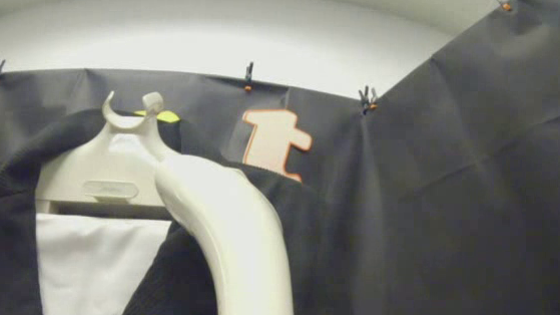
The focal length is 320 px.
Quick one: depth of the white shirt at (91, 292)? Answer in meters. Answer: Depth: 0.170 meters.
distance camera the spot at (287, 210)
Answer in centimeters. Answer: Roughly 26.1 centimeters from the viewpoint.
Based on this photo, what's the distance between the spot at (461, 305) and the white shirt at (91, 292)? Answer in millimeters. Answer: It's about 614 millimeters.
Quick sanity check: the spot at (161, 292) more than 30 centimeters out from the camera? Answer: no
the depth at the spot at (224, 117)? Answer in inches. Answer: Approximately 34.1 inches.
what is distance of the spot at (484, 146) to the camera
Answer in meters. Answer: 0.548 meters.
